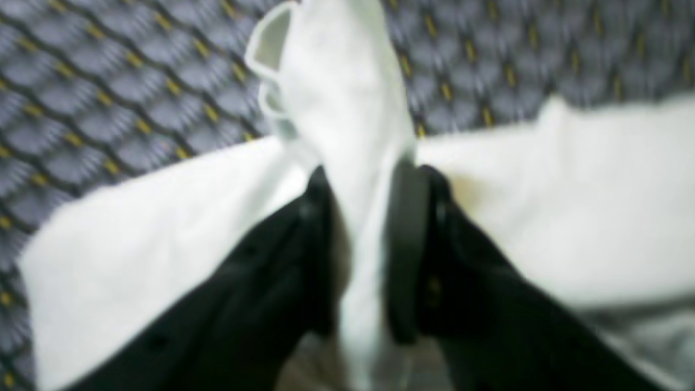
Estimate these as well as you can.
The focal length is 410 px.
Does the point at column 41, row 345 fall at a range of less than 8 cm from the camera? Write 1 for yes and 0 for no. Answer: 0
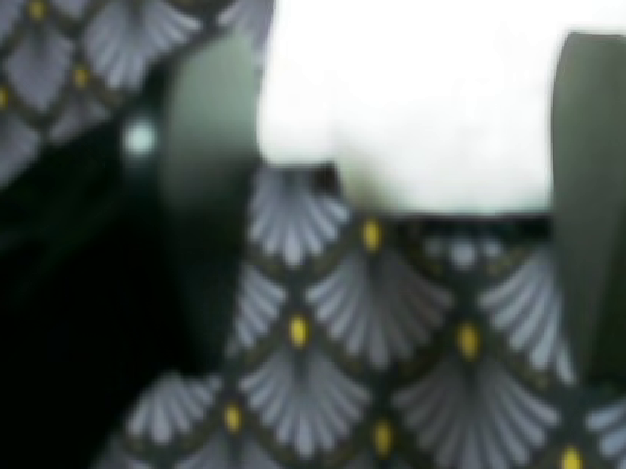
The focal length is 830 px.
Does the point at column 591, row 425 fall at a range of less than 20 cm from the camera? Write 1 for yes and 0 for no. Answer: 1
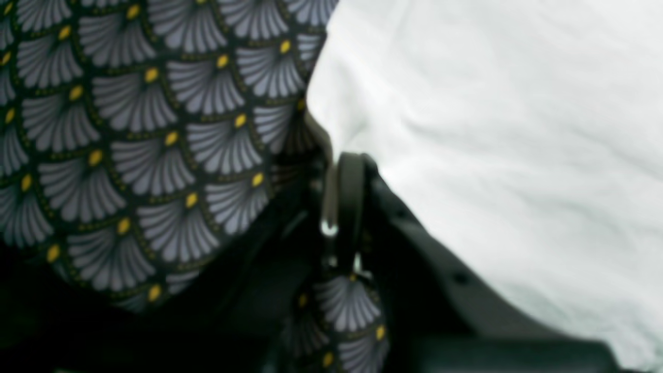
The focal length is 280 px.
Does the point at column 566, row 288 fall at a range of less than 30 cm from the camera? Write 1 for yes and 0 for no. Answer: 1
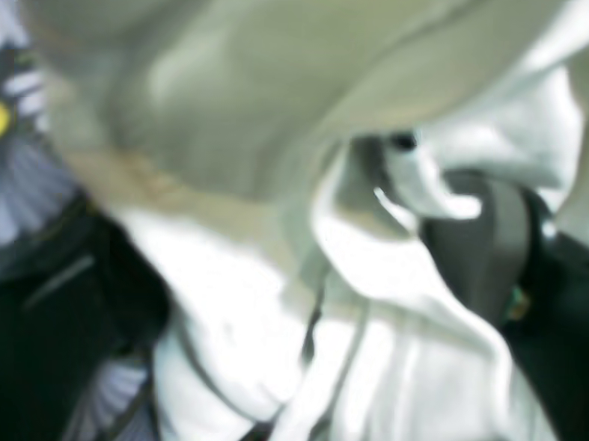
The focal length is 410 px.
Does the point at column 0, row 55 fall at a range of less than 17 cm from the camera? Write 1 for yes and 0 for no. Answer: 1
